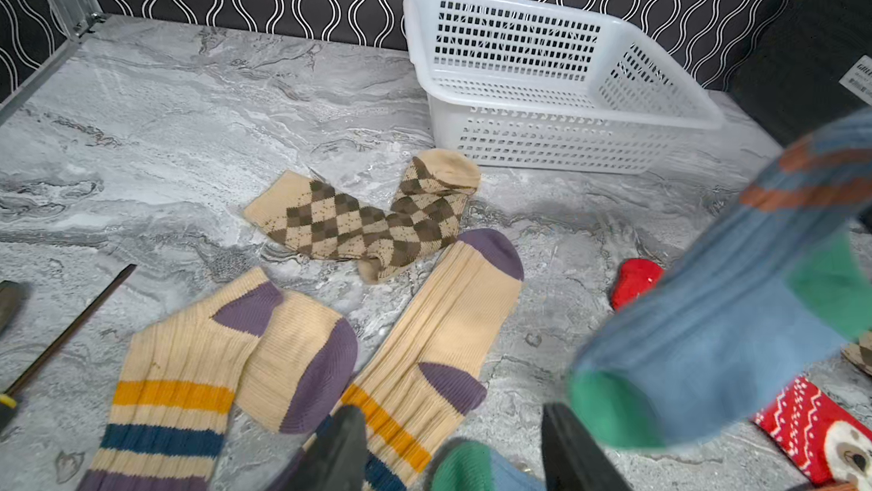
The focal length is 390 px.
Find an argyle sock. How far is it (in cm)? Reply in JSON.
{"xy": [311, 217], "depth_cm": 35.5}
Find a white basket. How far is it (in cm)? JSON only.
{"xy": [552, 87], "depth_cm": 62.0}
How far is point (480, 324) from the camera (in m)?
0.321
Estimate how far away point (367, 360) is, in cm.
28.6
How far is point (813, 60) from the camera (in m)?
0.587
